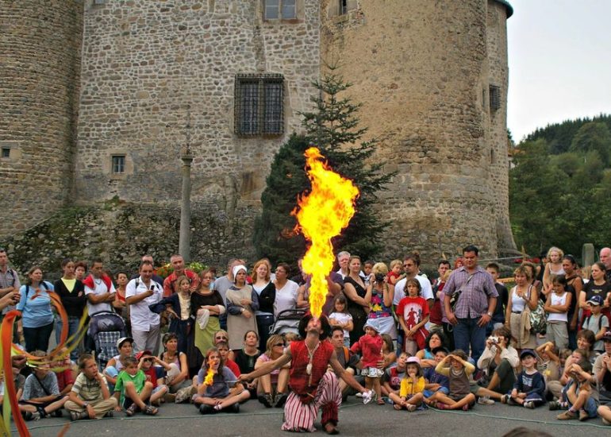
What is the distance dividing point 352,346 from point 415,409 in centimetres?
132

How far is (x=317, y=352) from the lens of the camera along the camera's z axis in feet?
27.0

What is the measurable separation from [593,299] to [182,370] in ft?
17.1

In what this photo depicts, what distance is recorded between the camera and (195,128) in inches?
976

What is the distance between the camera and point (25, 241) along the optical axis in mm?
23172

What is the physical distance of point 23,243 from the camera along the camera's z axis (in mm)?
23125

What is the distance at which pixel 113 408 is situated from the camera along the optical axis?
9.25m

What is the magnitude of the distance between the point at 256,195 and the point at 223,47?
4571mm

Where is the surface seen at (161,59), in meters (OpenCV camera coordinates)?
(-4.37, -4.80, 25.06)

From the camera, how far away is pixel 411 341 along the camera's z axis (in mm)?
10953

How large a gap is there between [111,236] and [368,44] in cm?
920

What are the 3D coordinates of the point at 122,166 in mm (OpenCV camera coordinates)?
(-5545, -1576, 25062)

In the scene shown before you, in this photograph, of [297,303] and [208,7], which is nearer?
[297,303]

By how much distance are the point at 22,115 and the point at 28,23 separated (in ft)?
8.58

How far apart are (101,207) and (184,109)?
3.84 metres

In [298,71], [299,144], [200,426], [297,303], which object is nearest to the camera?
[200,426]

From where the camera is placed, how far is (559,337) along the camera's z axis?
10.9m

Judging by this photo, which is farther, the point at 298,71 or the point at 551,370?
the point at 298,71

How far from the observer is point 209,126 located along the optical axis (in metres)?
24.7

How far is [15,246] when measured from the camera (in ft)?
75.5

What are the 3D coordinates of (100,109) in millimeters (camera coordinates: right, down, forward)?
(-6250, -3324, 25188)

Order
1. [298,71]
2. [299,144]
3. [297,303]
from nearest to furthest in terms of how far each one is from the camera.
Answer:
1. [297,303]
2. [299,144]
3. [298,71]

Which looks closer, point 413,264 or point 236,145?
point 413,264
